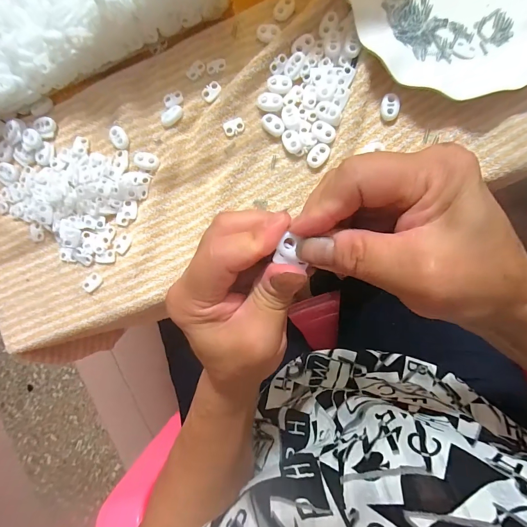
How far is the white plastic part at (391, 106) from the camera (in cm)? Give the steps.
Edge pixels: (390, 93), (389, 122)
True size: about 2.5 cm
Apparent size = sqrt((390 - 389)^2 + (122 - 93)^2) = 29 px
Focal length: about 320 px
Distance = focal length * true size / apparent size = 320 * 2.5 / 29 = 27.6 cm
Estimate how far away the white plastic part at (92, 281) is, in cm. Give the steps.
Edge pixels: (100, 275), (84, 290)
True size: about 2.1 cm
Apparent size = sqrt((100 - 84)^2 + (290 - 275)^2) = 22 px
Distance = focal length * true size / apparent size = 320 * 2.1 / 22 = 30.5 cm
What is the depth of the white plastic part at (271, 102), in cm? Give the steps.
Edge pixels: (256, 102), (283, 102)
True size: about 2.4 cm
Apparent size = 283 - 256 = 27 px
Distance = focal length * true size / apparent size = 320 * 2.4 / 27 = 28.4 cm
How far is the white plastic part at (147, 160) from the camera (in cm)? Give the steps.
Edge pixels: (132, 161), (159, 161)
True size: about 2.5 cm
Apparent size = 159 - 132 = 27 px
Distance = focal length * true size / apparent size = 320 * 2.5 / 27 = 29.6 cm
